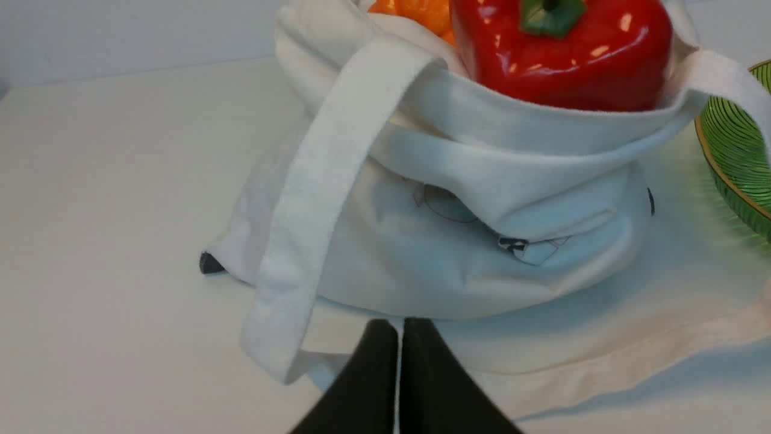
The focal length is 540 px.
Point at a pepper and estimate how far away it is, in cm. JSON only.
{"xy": [561, 52], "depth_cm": 19.2}
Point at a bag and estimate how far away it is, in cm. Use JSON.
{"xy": [470, 252], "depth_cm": 26.2}
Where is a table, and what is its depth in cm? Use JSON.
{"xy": [588, 328], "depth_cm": 29.1}
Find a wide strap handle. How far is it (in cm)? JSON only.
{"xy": [325, 199], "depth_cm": 17.3}
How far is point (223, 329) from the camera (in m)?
0.301
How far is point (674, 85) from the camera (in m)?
0.207
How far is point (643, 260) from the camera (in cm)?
32.6
